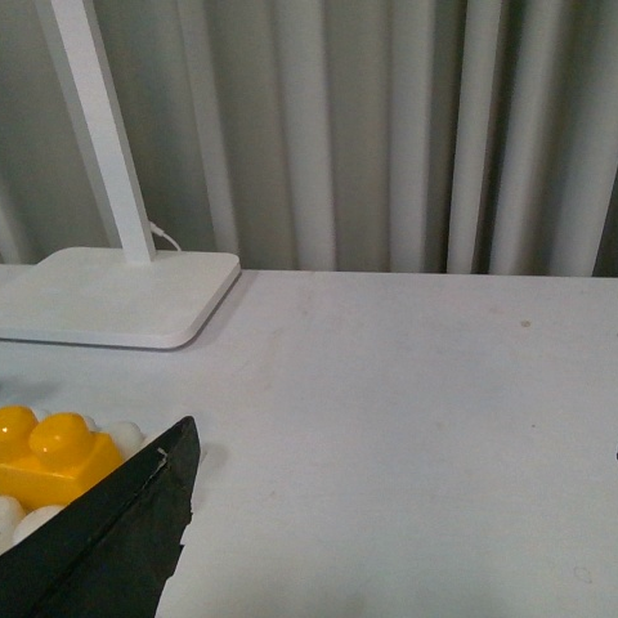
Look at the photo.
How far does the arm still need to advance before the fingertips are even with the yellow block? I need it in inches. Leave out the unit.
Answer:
4.1
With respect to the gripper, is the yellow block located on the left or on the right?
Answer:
left
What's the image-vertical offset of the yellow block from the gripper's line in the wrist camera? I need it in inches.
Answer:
down by 4.7
